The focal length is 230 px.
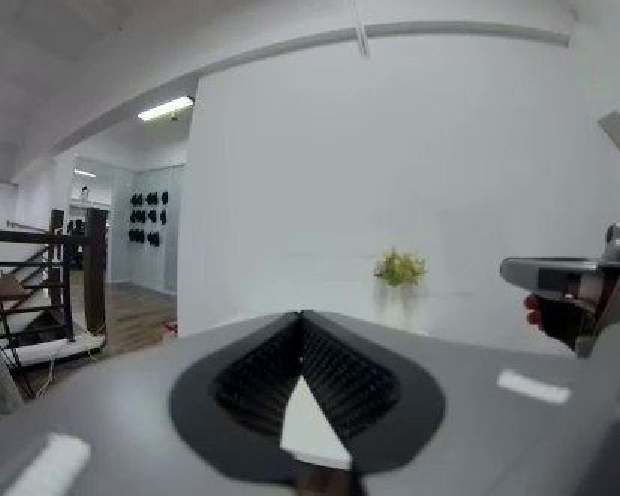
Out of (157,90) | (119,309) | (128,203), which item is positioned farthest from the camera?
(128,203)

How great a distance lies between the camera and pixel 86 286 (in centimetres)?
142.6

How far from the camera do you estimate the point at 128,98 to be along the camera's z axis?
121.1cm

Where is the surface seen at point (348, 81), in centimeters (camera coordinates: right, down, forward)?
(19.3, -76.0, 86.8)

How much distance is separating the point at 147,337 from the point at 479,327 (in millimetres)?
2702

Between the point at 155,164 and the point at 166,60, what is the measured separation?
9.398 ft

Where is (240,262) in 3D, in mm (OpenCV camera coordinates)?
(-325, 76, 1041)

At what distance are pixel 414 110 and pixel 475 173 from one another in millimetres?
365

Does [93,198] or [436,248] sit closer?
[436,248]

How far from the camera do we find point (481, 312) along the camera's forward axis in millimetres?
794

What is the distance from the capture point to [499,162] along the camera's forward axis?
74.0 cm

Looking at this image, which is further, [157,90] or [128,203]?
[128,203]

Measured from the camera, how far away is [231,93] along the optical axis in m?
1.021

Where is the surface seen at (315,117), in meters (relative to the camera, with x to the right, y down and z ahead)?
(0.032, -0.588, 0.916)

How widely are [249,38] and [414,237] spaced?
137.0 cm

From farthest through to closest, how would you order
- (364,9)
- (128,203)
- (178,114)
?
(128,203) → (178,114) → (364,9)

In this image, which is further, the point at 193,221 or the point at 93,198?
the point at 93,198

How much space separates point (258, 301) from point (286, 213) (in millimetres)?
425

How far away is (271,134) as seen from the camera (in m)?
0.972

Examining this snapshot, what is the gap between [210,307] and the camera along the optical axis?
42.98 inches

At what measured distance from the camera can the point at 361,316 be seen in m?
0.917

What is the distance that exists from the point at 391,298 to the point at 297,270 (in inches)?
15.59

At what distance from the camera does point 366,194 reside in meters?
0.887
